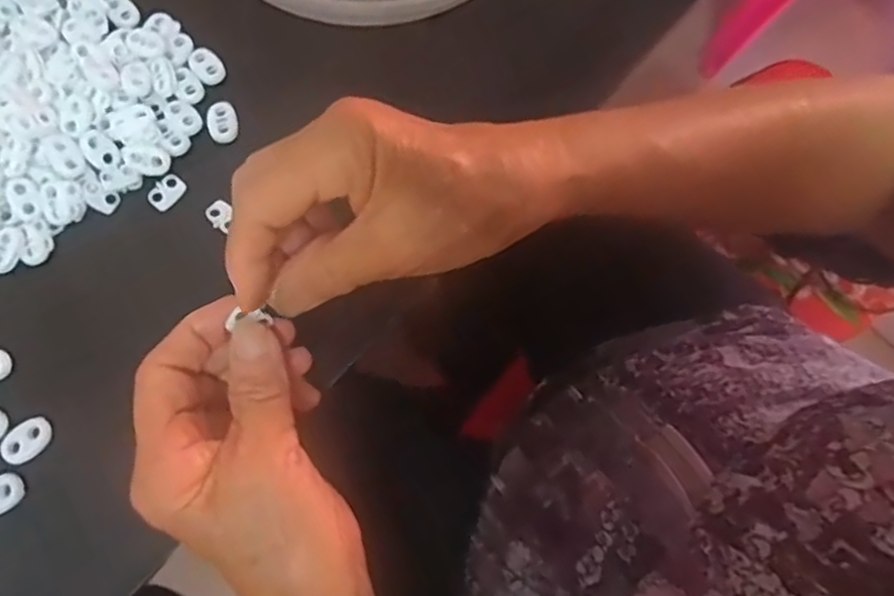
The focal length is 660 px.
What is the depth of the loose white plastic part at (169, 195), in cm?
33.2
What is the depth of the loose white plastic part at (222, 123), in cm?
34.1
